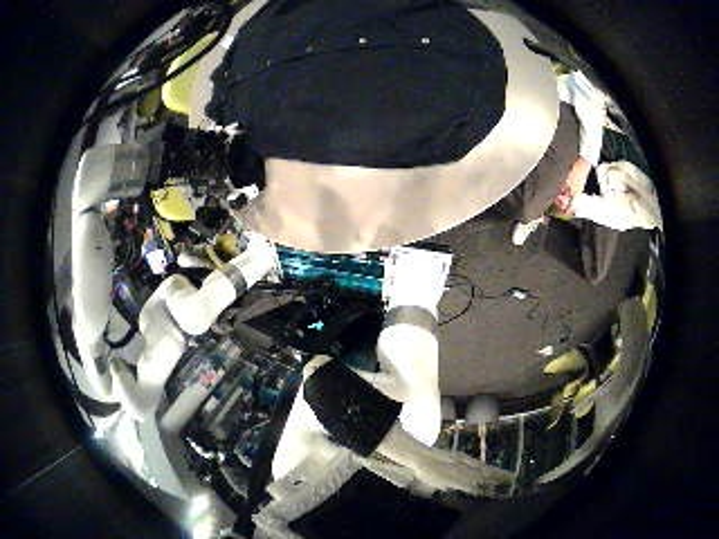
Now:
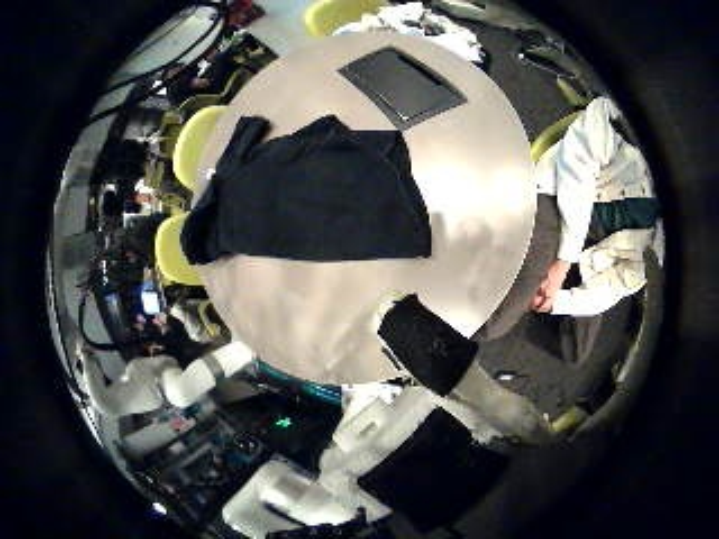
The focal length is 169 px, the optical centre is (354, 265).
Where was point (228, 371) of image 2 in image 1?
[249, 280]
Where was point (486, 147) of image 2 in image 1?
out of view
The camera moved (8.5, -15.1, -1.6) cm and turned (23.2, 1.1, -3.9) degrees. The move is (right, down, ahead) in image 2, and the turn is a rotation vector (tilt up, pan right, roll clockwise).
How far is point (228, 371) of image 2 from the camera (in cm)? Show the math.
Match in image 1: (249, 280)
Lens distortion: too large to triangulate
Estimated depth ≈ 38.8 cm
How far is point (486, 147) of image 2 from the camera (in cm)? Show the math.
Match in image 1: out of view, so can't triangulate
Estimated depth ≈ 16.8 cm
